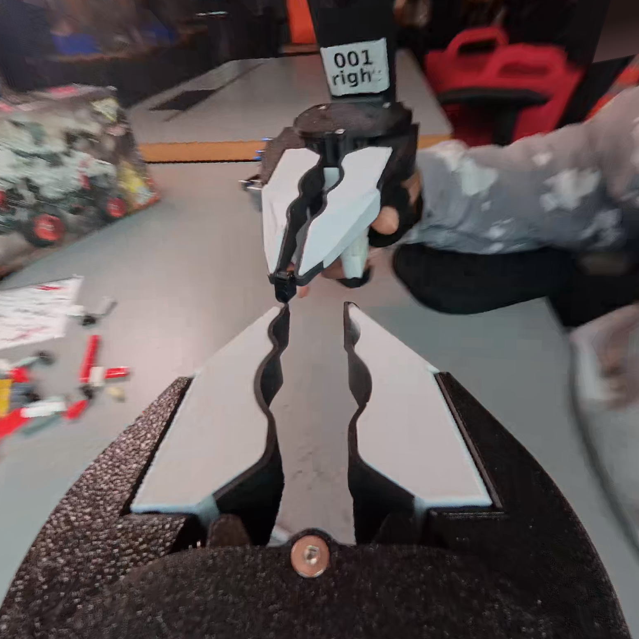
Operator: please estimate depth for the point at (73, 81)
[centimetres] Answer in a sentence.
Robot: It's 244.9 cm away.
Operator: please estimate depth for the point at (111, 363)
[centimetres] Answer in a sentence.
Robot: It's 28.2 cm away.
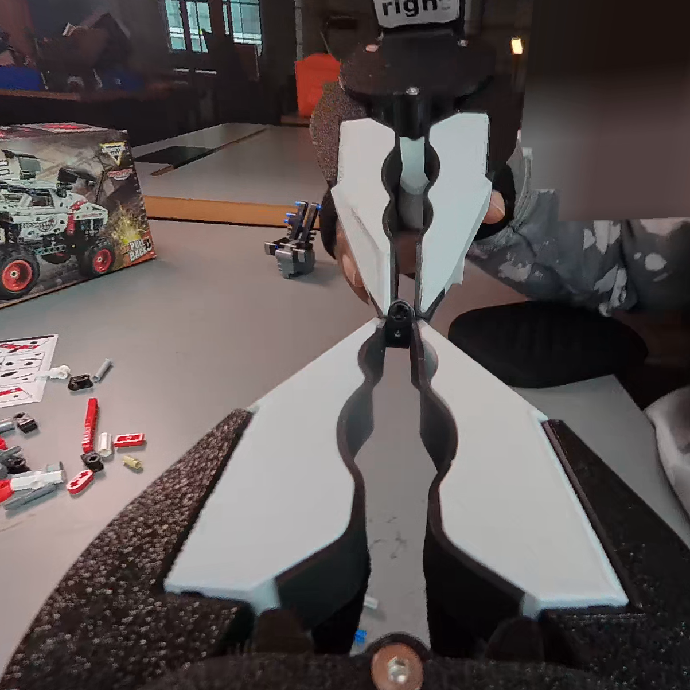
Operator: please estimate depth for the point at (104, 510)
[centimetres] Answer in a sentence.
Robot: It's 26.8 cm away.
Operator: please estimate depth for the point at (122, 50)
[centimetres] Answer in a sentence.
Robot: It's 333.9 cm away.
